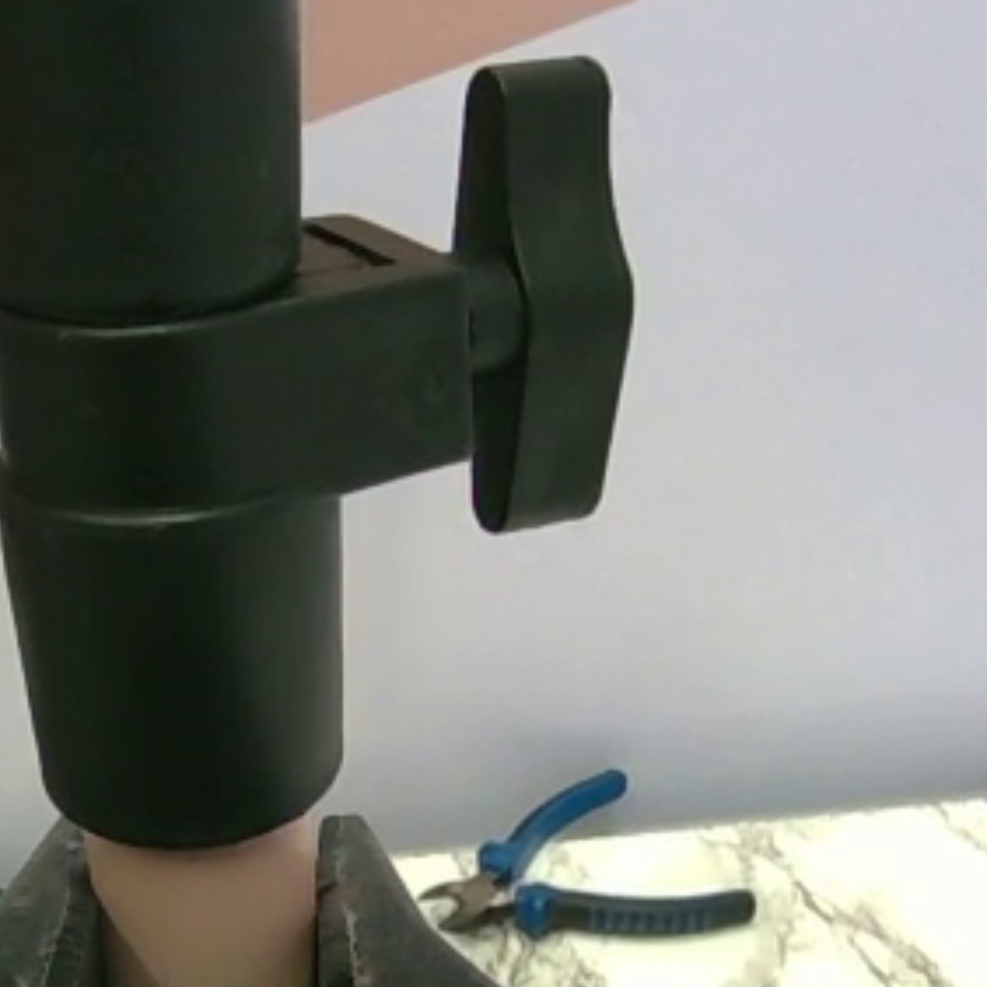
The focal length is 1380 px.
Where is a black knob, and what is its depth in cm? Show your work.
Pixel: (537, 215)
Edges: (530, 65), (561, 519)
Apparent span = √((561 - 530)² + (519 - 65)²) = 455 px
Actual span ≈ 3.7 cm
Distance from the camera = focal length × actual span / apparent span = 1380 × 3.7 / 455 = 11.2 cm
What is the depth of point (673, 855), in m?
0.685
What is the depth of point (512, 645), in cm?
69.5
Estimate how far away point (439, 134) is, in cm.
56.9
